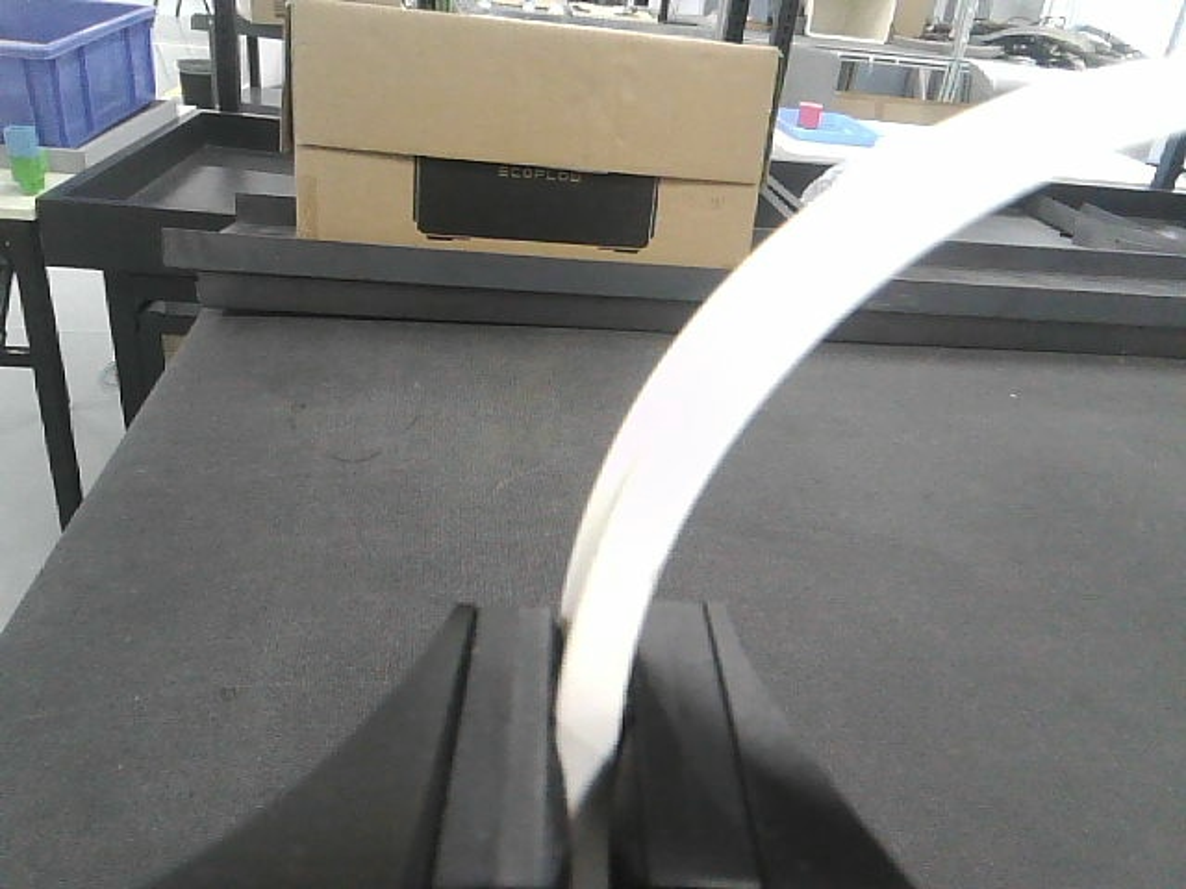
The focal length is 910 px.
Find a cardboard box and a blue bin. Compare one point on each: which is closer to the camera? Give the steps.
Cardboard box: at (529, 130), depth ≈ 86.9 cm
Blue bin: at (75, 65), depth ≈ 128.7 cm
Depths: 86.9 < 128.7
Closer: cardboard box
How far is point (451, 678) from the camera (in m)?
0.087
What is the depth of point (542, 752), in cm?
8.0
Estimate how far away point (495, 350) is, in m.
0.876
